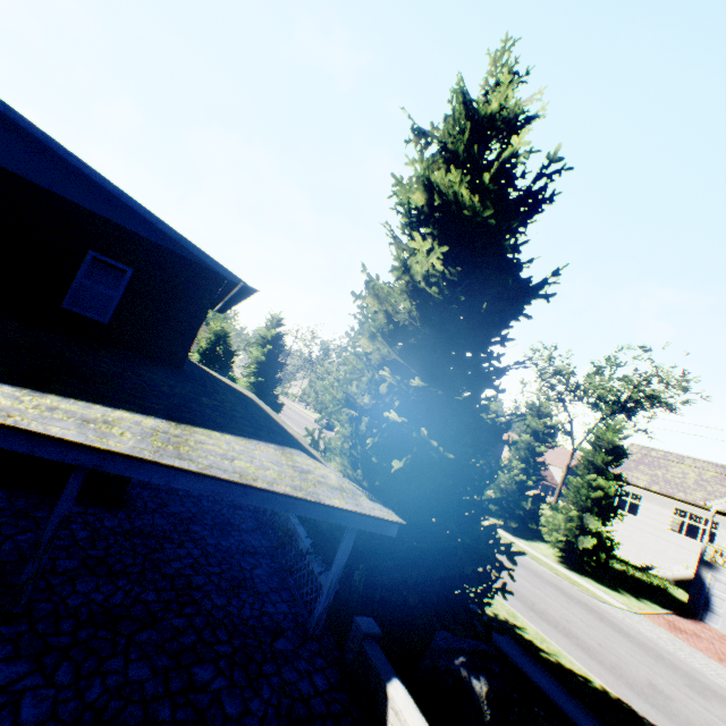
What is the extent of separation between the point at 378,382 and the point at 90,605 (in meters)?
7.07

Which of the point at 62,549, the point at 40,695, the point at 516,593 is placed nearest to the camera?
the point at 40,695

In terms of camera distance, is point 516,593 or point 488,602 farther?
point 516,593

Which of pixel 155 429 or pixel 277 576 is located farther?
pixel 277 576

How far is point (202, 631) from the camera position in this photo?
6.73 meters

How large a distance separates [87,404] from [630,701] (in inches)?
622

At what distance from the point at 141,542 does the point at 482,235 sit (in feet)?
36.7

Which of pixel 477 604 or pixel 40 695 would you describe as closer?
pixel 40 695

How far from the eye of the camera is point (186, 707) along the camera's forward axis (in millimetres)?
5223

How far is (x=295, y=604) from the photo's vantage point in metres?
8.66

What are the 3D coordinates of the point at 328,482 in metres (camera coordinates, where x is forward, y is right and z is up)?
(7.88, -0.75, -2.60)

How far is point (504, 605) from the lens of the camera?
528 inches

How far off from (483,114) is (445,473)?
9105mm

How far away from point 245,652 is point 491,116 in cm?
1293

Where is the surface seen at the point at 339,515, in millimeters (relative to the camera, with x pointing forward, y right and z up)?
(7199, -461, -3026)

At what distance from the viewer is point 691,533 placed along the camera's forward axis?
34938mm

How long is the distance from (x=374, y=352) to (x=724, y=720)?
16078 mm

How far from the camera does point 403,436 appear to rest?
10.4 meters

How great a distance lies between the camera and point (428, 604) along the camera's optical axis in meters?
8.16

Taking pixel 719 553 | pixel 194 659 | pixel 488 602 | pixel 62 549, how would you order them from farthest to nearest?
pixel 719 553, pixel 488 602, pixel 62 549, pixel 194 659

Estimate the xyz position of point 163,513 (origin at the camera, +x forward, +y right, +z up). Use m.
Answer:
(10.47, -5.74, -4.33)

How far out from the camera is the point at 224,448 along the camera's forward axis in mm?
7090

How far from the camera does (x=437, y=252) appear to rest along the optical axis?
8.23m
